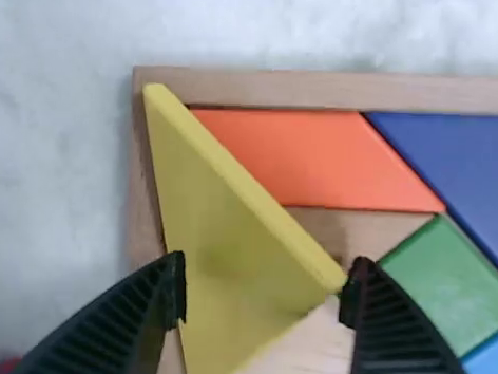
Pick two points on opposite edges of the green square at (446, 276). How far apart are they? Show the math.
Real span ≈ 4.0 cm
Edge pixels: (412, 235), (493, 332)
Span in the image = √((493 − 412)² + (332 − 235)²) = 126 px
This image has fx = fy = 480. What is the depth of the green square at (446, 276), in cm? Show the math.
Distance = focal length × real span / span in the image = 480 × 4.0 / 126 = 15.2 cm
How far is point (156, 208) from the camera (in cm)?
15.8
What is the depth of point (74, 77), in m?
0.149
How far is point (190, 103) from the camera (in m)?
0.147
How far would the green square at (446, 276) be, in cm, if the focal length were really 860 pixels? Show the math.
Distance = focal length × real span / span in the image = 860 × 4.0 / 126 = 27.3 cm
